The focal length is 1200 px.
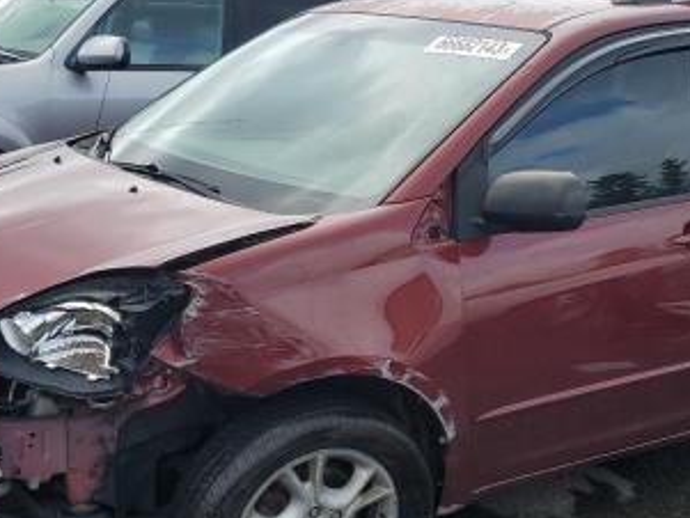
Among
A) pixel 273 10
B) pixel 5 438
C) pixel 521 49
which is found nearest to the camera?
pixel 5 438

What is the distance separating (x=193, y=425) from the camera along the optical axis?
130 inches

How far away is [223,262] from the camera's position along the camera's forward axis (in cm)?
322

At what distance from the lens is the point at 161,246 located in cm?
330

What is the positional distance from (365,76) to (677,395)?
1.54 metres

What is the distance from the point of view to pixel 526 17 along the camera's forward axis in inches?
160

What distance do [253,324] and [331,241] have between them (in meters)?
0.34

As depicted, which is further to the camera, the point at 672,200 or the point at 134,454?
the point at 672,200

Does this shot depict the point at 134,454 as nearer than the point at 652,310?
Yes

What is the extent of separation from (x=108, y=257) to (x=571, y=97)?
156 cm

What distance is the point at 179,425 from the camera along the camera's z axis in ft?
10.7

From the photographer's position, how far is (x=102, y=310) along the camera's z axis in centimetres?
316

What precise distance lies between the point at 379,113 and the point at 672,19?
110cm

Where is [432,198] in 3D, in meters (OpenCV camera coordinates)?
(0.26, -0.18, 3.51)

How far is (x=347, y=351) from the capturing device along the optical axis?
3310 millimetres

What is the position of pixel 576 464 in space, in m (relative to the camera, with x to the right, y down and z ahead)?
(0.78, 0.69, 3.95)

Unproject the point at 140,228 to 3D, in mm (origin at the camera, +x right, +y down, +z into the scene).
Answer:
(-578, -86, 3443)

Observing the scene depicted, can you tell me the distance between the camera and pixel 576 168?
3.80m

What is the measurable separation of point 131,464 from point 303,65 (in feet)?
5.71

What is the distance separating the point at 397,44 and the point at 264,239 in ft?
3.90

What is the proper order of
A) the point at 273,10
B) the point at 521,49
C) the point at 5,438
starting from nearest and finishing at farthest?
the point at 5,438 < the point at 521,49 < the point at 273,10

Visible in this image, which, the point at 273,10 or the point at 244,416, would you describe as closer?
the point at 244,416

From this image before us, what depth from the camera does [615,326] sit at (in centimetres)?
383
